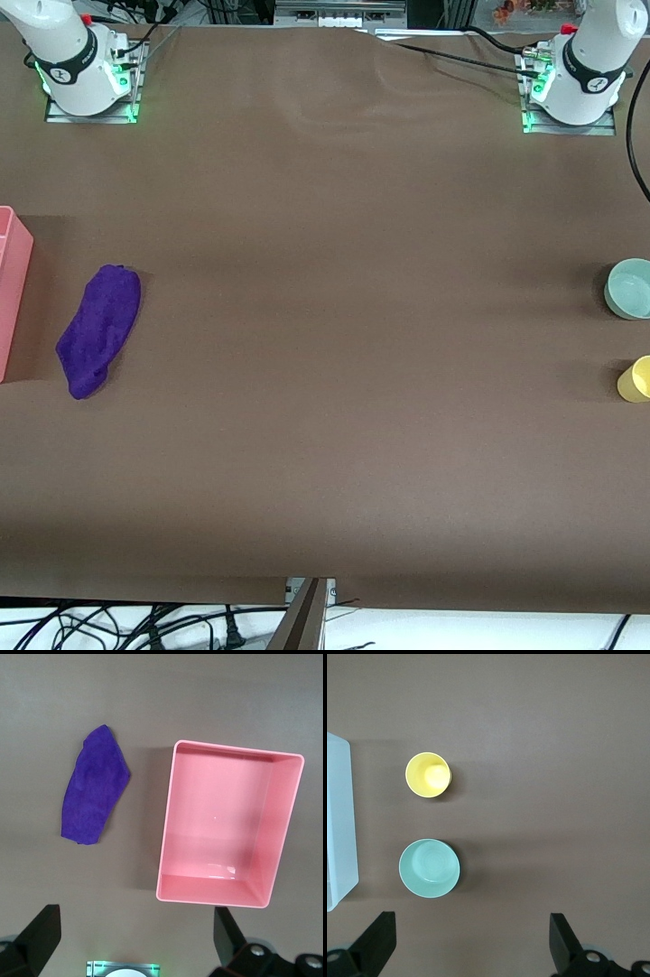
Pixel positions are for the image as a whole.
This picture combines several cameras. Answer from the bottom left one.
Q1. Determine whether the point at <43, 807> is positioned at a distance of less than 370 millimeters from the camera.
A1. no

Q2. Distance of the cloth at pixel <95, 785> from the lens in mm? Reply in plain English.
A2. Approximately 561 millimeters.

Q3. The point at <252, 754> from the cloth at pixel <95, 785>, distance in mm? Reply in plain English.
A3. It's about 346 millimeters.

Q4. Camera distance of the point at <83, 724> in mm? Reply in plain English.
A4. The depth is 534 millimeters.

Q5. Find the distance between the point at <98, 725> and the camera. [mm] Reply in plain English.
A5. Around 536 millimeters.

